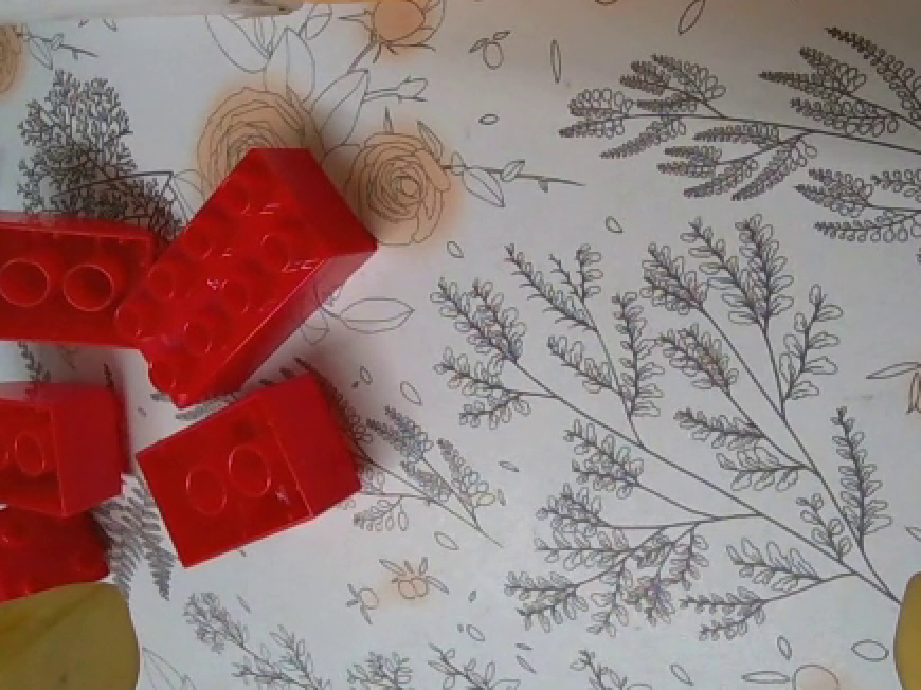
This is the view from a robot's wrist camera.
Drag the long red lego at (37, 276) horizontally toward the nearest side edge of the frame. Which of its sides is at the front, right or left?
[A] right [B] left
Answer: [B] left
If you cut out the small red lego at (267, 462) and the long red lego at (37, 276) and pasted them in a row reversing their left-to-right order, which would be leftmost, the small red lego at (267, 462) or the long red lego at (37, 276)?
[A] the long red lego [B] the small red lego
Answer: [B] the small red lego
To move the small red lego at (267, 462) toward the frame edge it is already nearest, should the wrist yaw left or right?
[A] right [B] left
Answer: [A] right
